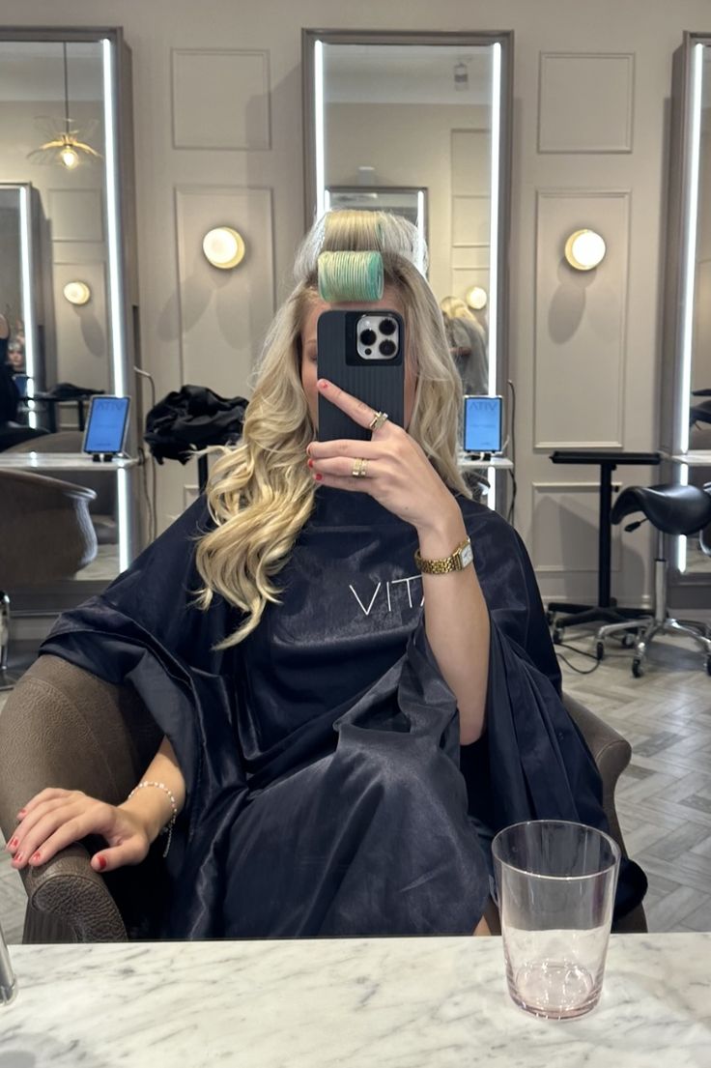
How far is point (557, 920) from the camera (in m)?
0.643
